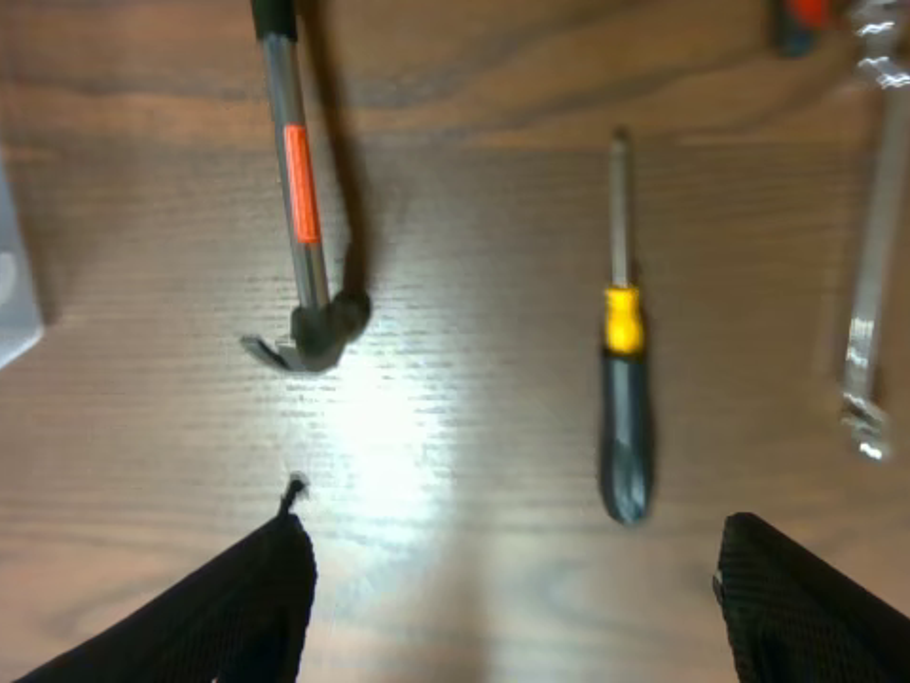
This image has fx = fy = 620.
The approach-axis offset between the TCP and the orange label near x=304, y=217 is 12 cm.
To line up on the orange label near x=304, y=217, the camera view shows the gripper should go up.
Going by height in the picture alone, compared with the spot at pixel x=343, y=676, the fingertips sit higher.
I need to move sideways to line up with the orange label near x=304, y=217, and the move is 6 cm to the left.
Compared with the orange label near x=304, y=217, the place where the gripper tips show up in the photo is lower.
